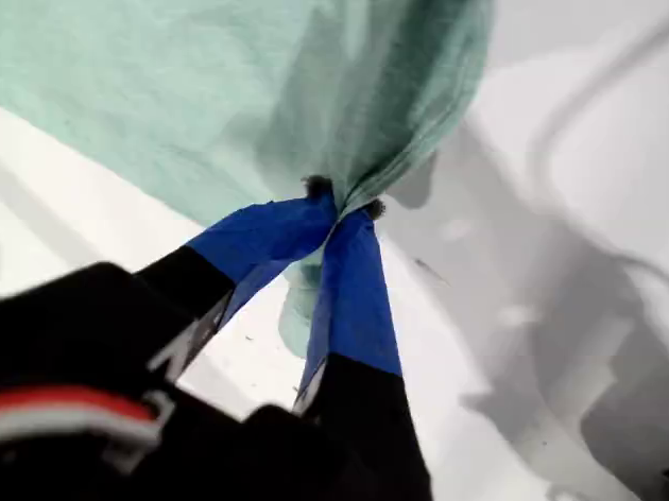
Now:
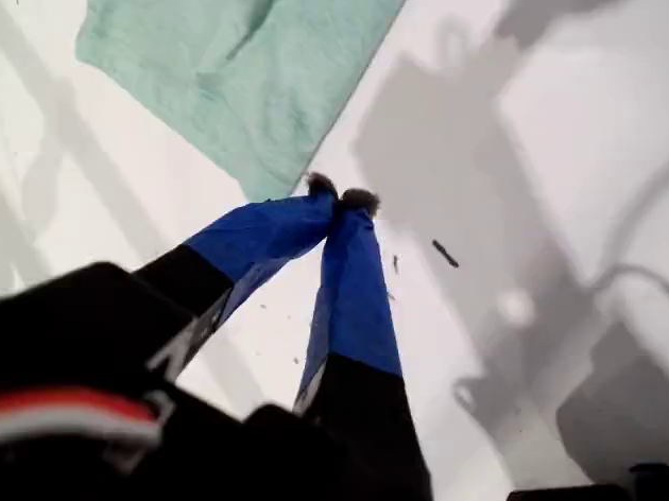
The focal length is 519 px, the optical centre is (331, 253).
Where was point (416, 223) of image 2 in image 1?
[399, 242]
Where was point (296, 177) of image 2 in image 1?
hidden
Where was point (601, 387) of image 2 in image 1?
[624, 396]
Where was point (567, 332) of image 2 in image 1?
[581, 343]
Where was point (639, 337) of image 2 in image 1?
[661, 342]
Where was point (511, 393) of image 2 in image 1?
[527, 407]
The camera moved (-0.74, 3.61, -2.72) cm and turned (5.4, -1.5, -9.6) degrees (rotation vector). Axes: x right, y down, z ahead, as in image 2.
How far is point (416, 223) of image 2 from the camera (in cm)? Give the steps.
Same point in image 1: (399, 242)
Lens distortion: small
Without the rotation = (399, 242) rotated by (-5.4, 1.5, 9.6) degrees = (410, 304)
Disparity in y = 304 - 223 = 81 px
Pixels from centre = 304 - 253 = 51 px
Depth = (focal length * move down - pixels from centre * move ahead) / disparity = (519 * 3.61 - 51 * (-2.72)) / 81 = (1873.59 - (-138.72)) / 81 = 2012.31 / 81 = 24.8 cm
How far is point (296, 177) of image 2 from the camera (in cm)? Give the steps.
Same point in image 1: hidden, so can't triangulate
Depth ≈ 27.3 cm
